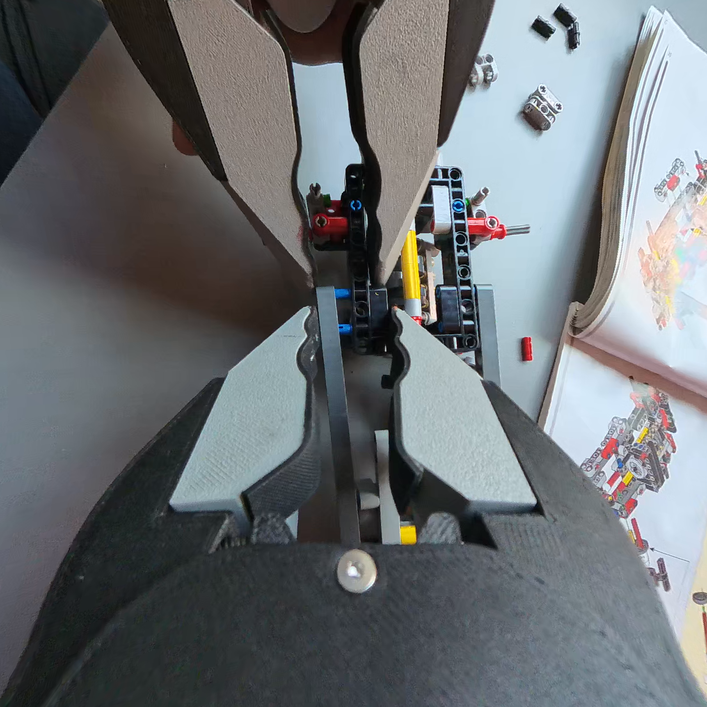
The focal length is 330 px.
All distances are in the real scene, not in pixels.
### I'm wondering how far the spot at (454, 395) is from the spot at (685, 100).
34.2 centimeters or so.

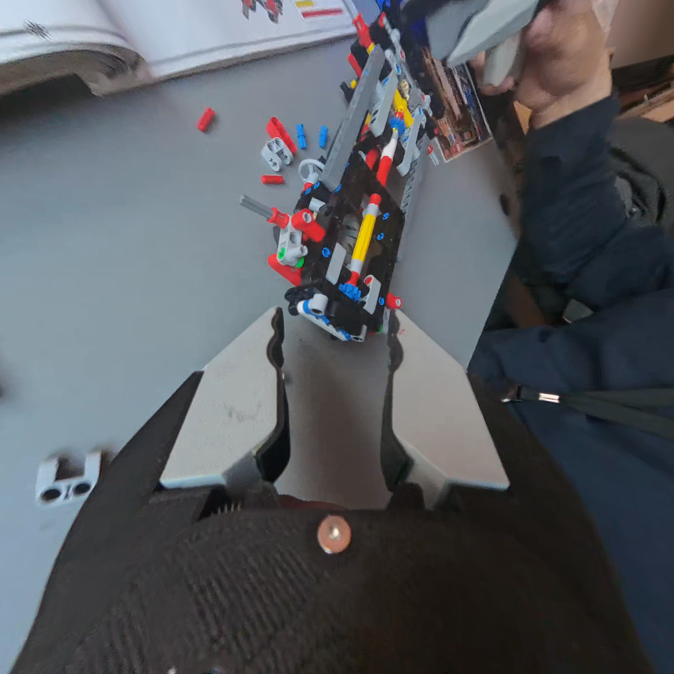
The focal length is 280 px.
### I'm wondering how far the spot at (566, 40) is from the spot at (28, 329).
41.1 centimeters or so.

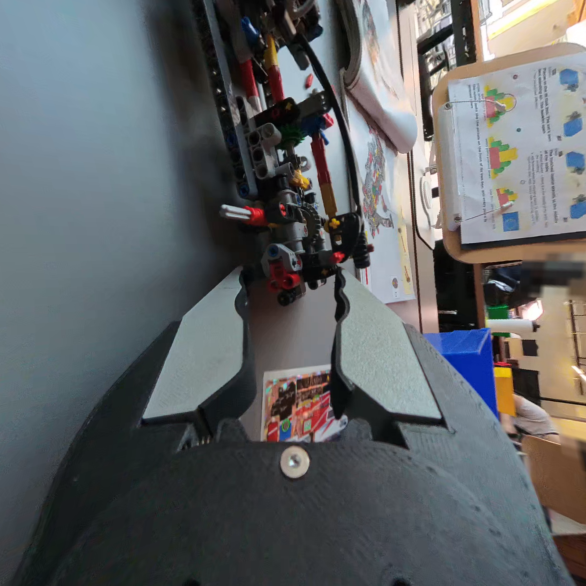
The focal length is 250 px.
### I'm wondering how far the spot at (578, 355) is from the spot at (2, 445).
721.4 centimeters or so.

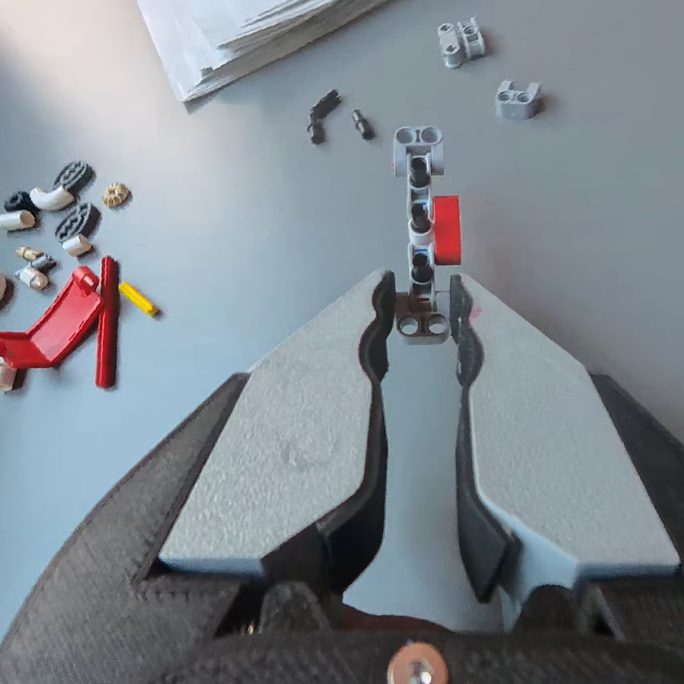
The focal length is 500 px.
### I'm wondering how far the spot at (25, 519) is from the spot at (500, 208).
20.1 centimeters or so.

